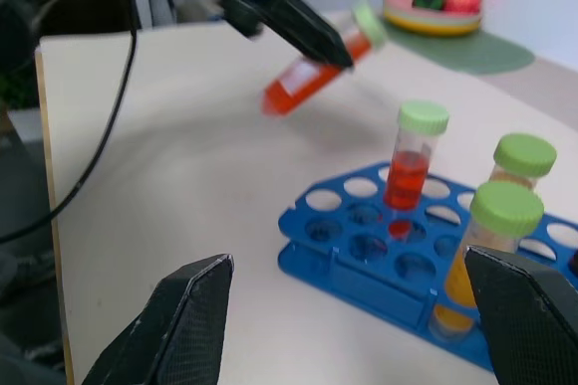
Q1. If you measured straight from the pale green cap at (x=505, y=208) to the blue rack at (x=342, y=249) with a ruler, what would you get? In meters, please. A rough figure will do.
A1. 0.11

